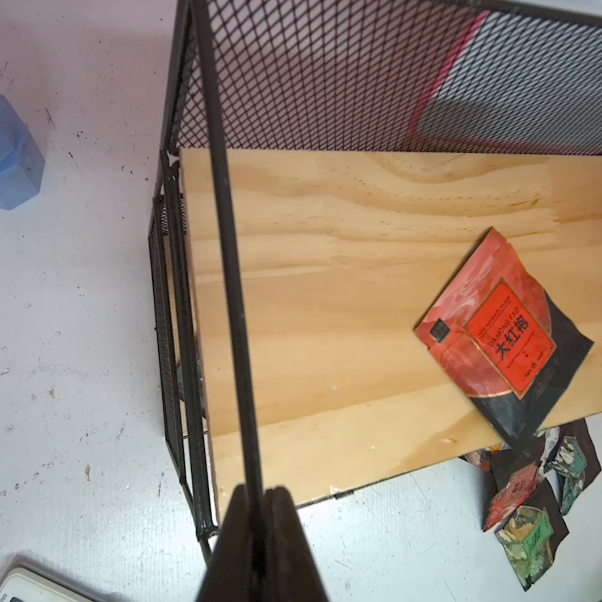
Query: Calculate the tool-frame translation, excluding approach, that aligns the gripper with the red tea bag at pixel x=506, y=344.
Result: Shift 0.14 m right and 0.03 m down.
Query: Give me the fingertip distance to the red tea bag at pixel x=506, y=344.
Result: It's 0.18 m.
